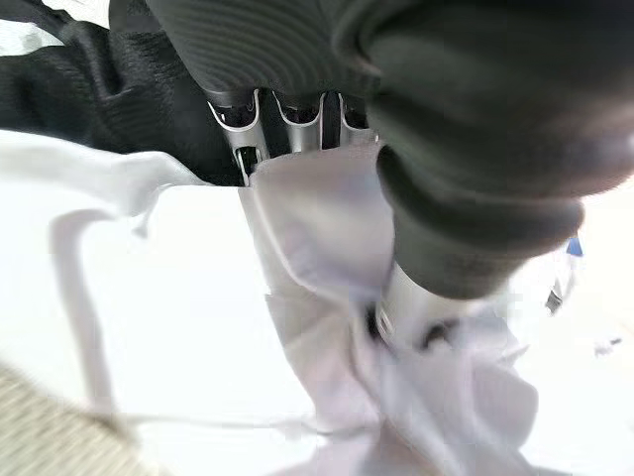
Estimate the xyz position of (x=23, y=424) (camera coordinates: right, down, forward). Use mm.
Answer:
(-78, 44, 78)

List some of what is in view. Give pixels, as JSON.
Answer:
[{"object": "crumpled white shirt", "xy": [179, 327]}]

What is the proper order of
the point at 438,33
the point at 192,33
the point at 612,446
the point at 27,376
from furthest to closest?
the point at 612,446, the point at 27,376, the point at 192,33, the point at 438,33

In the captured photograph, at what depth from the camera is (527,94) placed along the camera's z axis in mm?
40

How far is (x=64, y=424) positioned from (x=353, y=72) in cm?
12.4

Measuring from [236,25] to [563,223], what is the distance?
73 mm

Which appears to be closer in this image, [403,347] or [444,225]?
[444,225]

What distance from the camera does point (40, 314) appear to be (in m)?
0.107

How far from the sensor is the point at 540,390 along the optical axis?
0.116 metres

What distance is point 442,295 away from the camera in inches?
3.41

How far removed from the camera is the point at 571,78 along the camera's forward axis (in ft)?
0.123

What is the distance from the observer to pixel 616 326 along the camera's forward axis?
6.10 inches

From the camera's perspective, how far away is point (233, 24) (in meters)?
0.060

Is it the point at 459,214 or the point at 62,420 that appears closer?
the point at 459,214

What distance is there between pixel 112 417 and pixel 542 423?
14.8 cm

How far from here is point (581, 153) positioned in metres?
0.042

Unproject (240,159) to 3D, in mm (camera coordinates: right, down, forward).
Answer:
(-29, -33, 106)
